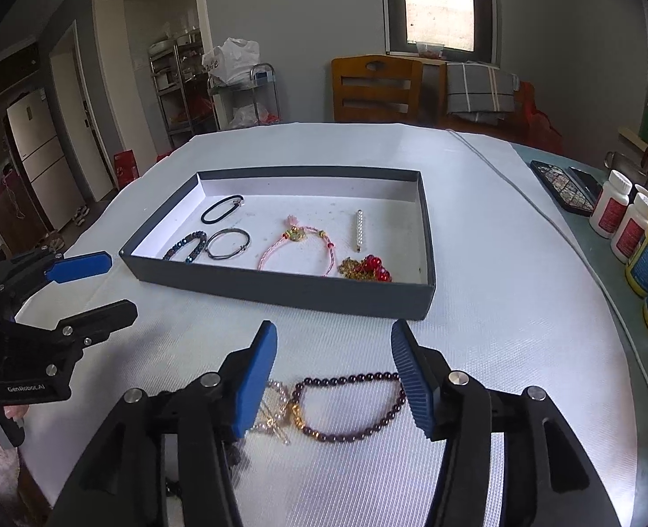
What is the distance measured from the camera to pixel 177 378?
0.172 meters

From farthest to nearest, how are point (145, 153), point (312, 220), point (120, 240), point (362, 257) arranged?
point (145, 153)
point (120, 240)
point (312, 220)
point (362, 257)

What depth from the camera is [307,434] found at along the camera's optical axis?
14.1 centimetres

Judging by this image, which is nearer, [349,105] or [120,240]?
[120,240]

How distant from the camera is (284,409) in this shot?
0.498ft

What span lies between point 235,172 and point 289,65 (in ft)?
3.578

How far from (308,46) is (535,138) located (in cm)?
105.8

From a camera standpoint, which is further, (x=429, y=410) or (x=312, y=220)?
(x=312, y=220)

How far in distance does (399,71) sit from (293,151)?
33.32 inches

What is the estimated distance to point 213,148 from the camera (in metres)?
0.534

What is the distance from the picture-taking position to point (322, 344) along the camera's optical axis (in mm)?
188

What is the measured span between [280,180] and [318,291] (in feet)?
0.616

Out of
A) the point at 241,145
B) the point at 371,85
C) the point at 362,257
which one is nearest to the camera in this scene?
the point at 362,257

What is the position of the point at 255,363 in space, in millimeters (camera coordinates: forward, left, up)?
(87, 23, -34)

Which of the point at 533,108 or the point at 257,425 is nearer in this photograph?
the point at 257,425

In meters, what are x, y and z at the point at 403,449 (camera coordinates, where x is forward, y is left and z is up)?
(0.129, -0.046, -0.110)

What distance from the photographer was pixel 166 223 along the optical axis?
0.957 feet

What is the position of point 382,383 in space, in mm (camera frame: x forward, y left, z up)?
(162, -38, -78)

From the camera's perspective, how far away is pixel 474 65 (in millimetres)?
747

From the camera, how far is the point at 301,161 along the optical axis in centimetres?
41.6

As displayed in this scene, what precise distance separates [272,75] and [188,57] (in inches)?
57.90

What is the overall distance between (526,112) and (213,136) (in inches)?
44.17

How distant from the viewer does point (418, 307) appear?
0.590 ft
